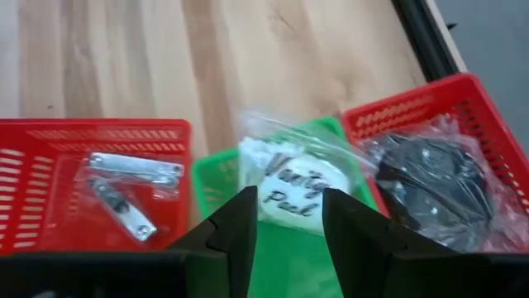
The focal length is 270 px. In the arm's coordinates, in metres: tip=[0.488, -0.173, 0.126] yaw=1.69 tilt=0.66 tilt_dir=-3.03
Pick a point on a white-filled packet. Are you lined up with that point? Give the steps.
White-filled packet: pixel (288, 184)
Where the gripper would land if lowered vertically: (279, 212)
Gap right in the image ≈ 0.006 m
Gap up in the image ≈ 0.017 m
Image right, in the arm's axes = (cos(yaw), sin(yaw)) = (cos(1.69), sin(1.69)) = (-0.119, 0.993)
Image up, in the arm's axes = (-sin(yaw), cos(yaw)) = (-0.993, -0.119)
Move = gap right × image right + gap up × image up = 0.006 × (-0.119, 0.993) + 0.017 × (-0.993, -0.119) = (-0.018, 0.004) m
Goal = tip + move = (0.488, -0.173) + (-0.018, 0.004) = (0.470, -0.169) m
Length of the move = √((-0.018)² + 0.004²) = 0.018 m
Lined up (within 0.02 m)? 0.018 < 0.02, so yes
